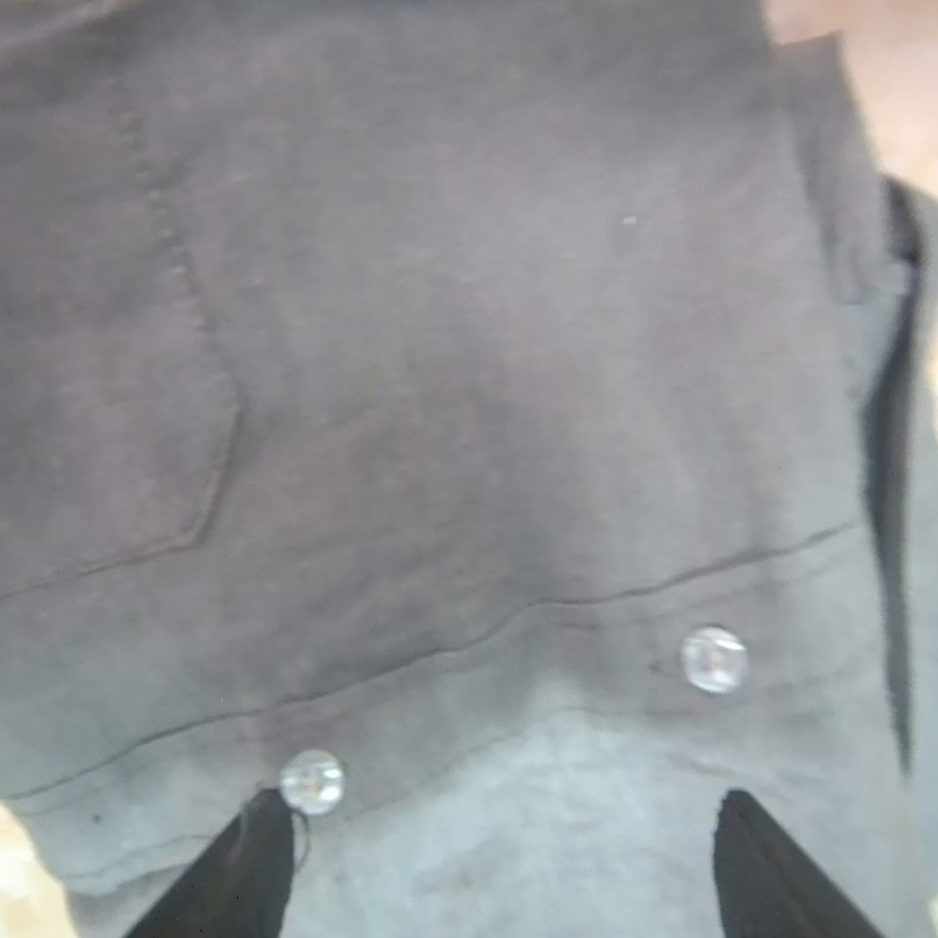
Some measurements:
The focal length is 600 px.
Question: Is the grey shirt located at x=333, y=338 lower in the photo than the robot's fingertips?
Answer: No.

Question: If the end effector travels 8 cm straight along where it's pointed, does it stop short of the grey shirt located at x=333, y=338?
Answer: No.

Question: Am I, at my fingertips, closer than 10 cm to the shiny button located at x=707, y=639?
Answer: Yes.

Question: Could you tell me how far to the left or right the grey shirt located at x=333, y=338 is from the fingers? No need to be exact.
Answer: 3 cm to the left.

